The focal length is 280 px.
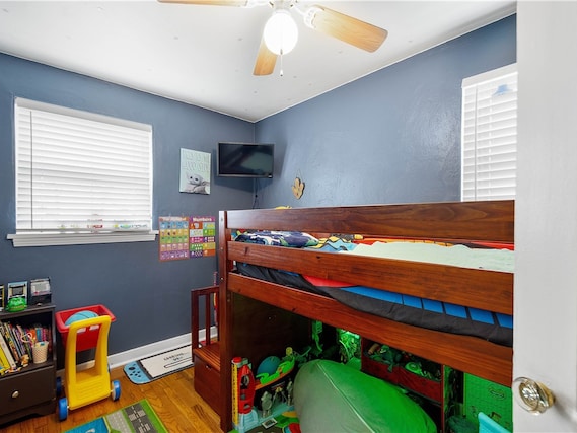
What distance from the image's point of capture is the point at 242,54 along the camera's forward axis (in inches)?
78.6

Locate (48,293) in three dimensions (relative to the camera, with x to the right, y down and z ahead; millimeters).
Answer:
(-1739, 557, 1956)

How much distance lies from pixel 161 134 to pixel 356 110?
1.81 m

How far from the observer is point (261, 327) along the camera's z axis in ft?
6.20

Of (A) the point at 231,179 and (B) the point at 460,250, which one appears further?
(A) the point at 231,179

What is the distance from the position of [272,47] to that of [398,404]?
1.96m

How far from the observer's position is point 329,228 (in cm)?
110

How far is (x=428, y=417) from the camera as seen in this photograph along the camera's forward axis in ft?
5.10

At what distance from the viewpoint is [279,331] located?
6.63 feet

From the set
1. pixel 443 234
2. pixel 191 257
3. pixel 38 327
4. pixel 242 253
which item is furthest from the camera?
pixel 191 257

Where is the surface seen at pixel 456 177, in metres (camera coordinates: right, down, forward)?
(1.10, -0.25, 1.91)

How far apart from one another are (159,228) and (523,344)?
8.87ft

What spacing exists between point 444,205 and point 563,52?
0.41 m

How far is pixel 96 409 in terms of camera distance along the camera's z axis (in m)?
1.85

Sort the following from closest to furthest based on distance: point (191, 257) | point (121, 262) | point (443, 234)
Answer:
1. point (443, 234)
2. point (121, 262)
3. point (191, 257)

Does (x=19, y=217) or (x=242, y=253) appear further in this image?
(x=19, y=217)

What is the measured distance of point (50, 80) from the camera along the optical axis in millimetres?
2072

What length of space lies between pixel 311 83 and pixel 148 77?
1.37 m

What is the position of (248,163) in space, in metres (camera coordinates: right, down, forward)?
(-0.44, -0.57, 3.06)

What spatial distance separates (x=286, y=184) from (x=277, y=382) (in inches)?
73.8

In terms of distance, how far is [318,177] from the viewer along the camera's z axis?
8.97 feet

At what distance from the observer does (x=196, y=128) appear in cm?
290

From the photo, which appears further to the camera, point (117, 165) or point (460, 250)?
point (117, 165)
